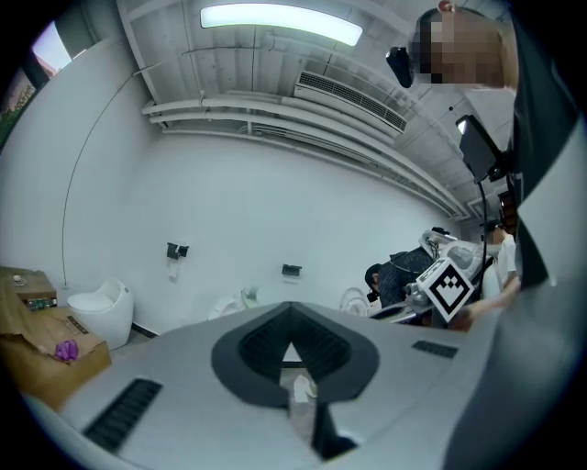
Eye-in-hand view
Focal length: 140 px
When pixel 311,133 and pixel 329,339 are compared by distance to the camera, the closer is pixel 329,339.
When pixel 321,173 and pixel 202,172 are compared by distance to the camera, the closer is pixel 202,172.
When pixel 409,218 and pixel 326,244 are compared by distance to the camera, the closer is pixel 326,244.
